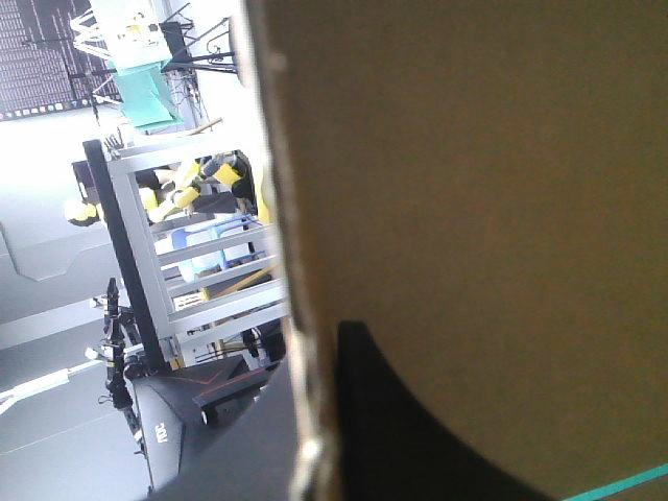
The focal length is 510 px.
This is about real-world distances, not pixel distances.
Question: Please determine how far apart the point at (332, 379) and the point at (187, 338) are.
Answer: 1.87 metres

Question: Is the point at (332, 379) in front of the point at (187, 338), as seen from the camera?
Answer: yes

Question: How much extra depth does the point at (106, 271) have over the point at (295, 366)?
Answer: 4.65 metres

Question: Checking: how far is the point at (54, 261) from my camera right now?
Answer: 4.61 metres

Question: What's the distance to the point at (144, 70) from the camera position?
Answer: 3.40 metres

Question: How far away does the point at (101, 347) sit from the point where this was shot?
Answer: 1.90 metres

